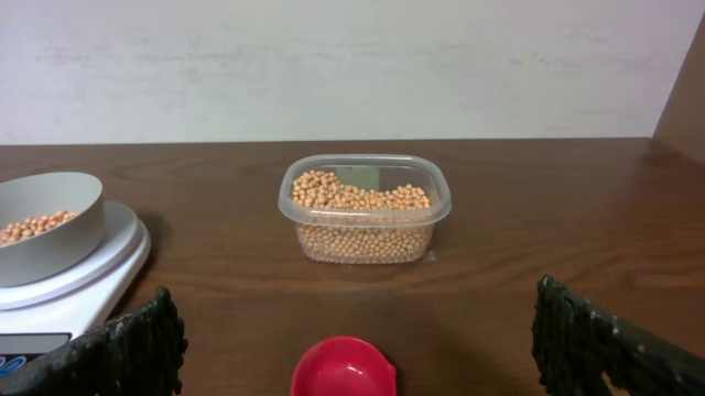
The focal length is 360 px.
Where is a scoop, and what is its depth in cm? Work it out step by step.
Pixel: (344, 369)
Opposite edges: (296, 366), (392, 366)
Apparent size = 392 - 296 = 96 px
Physical size ≈ 6.0 cm
Depth = focal length * physical size / apparent size = 360 * 6.0 / 96 = 22.5 cm
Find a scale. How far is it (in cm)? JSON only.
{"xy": [52, 308], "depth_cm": 27.9}
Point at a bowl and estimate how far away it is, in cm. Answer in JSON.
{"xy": [40, 194], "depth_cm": 33.4}
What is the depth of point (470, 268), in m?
0.345
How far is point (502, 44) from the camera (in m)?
0.548
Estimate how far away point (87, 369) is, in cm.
6.7
